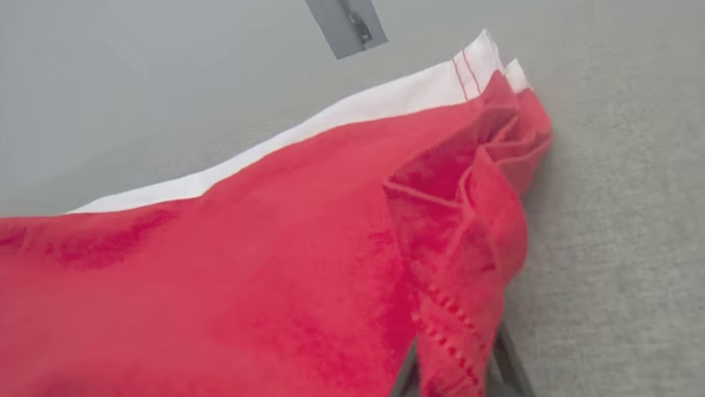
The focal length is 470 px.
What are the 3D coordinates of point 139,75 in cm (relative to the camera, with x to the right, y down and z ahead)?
(-28.7, -16.2, 75.8)

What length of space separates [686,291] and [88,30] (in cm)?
79.3

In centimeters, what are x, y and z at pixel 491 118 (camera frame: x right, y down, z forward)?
(4.1, -2.4, 14.1)

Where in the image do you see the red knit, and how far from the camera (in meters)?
(130,359), 0.141 meters

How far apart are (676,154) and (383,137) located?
100 mm

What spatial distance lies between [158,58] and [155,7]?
0.069 m

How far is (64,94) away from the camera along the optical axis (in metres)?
0.809

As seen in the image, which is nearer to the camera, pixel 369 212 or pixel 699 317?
pixel 699 317

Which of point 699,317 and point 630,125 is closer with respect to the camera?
point 699,317

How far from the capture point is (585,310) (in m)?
0.100

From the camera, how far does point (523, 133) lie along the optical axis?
0.467 ft

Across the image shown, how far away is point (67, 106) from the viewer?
0.824m

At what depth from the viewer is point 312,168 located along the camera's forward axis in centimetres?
18.9

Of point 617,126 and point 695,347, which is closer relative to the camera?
point 695,347

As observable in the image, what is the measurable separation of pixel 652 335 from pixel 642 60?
0.399 feet

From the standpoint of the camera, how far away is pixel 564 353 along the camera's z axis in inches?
3.72

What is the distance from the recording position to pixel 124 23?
71.3cm

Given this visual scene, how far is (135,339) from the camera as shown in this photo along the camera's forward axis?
0.149m
